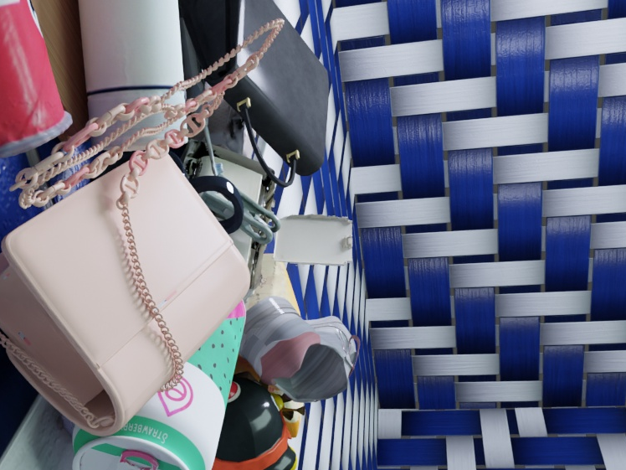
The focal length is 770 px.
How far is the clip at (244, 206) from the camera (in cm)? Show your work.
Edge pixels: (192, 178), (273, 239)
Physical size across the view ≈ 9.1 cm
Apparent size = √((273 - 192)² + (239 - 178)²) = 101 px
Distance = focal length × physical size / apparent size = 770 × 9.1 / 101 = 69.4 cm
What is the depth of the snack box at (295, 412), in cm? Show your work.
Edge pixels: (264, 254), (295, 437)
Physical size across the view ≈ 22.9 cm
Apparent size = √((295 - 264)² + (437 - 254)²) = 186 px
Distance = focal length × physical size / apparent size = 770 × 22.9 / 186 = 94.8 cm
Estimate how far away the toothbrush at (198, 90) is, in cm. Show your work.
Edge pixels: (180, 18), (221, 175)
Physical size across the view ≈ 15.7 cm
Apparent size = √((221 - 180)² + (175 - 18)²) = 162 px
Distance = focal length × physical size / apparent size = 770 × 15.7 / 162 = 74.6 cm
